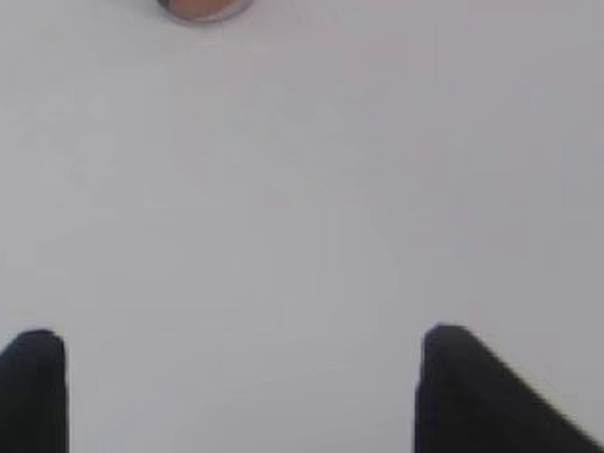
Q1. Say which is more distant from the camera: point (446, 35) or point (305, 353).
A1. Point (446, 35)

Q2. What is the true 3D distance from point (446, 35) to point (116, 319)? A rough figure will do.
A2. About 21cm

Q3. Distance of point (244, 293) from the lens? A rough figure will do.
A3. About 38cm

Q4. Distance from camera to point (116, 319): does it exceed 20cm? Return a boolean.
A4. True

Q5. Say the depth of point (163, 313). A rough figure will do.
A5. About 38cm

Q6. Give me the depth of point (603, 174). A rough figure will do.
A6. About 42cm

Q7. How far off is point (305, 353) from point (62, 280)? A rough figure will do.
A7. About 10cm

